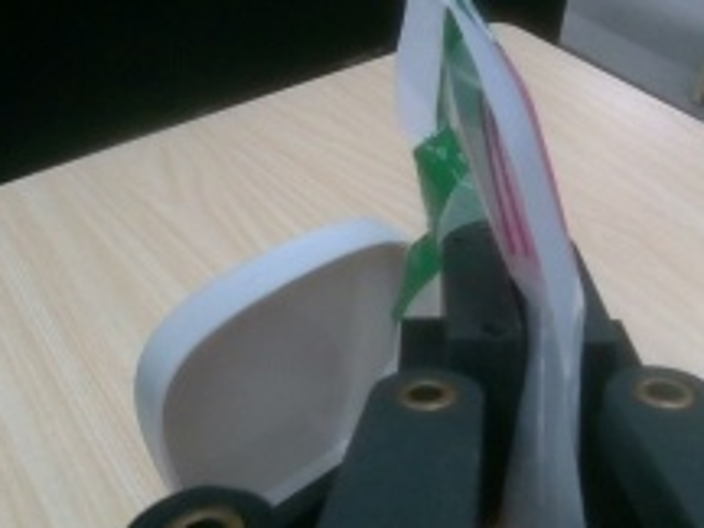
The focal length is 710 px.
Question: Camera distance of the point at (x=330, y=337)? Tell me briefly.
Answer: It's 6.6 in away.

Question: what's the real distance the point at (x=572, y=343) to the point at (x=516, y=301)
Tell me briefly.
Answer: approx 0.4 in

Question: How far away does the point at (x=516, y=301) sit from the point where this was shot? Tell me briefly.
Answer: I'd estimate 3.4 in.

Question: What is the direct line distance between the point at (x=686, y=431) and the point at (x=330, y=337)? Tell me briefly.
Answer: Around 4.3 in, point to point.

